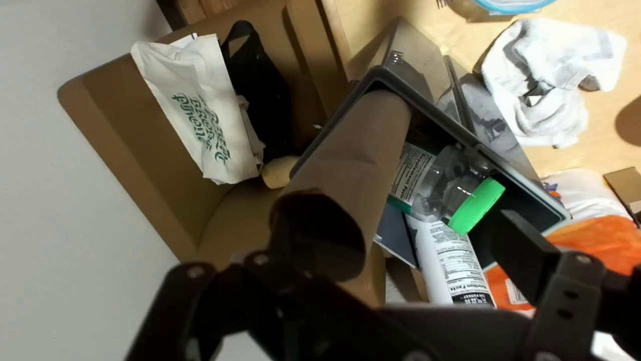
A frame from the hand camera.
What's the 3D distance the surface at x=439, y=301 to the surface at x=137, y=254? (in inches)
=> Best guess: 39 inches.
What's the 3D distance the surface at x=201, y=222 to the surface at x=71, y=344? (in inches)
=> Best guess: 17 inches.
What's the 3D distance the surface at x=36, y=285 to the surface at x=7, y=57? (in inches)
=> Best guess: 20 inches.
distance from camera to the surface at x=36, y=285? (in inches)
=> Roughly 32 inches.
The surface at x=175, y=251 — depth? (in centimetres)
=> Somewhere near 115 centimetres.
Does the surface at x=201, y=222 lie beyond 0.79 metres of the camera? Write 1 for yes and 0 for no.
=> 1
